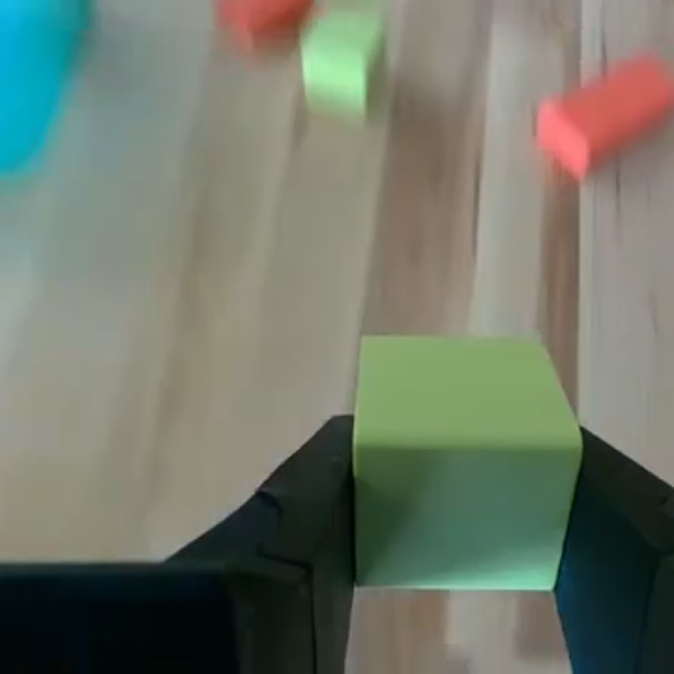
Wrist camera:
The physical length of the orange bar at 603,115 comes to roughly 6.9 cm.
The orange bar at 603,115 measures 3.3 cm across.
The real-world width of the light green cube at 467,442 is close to 3.1 cm.
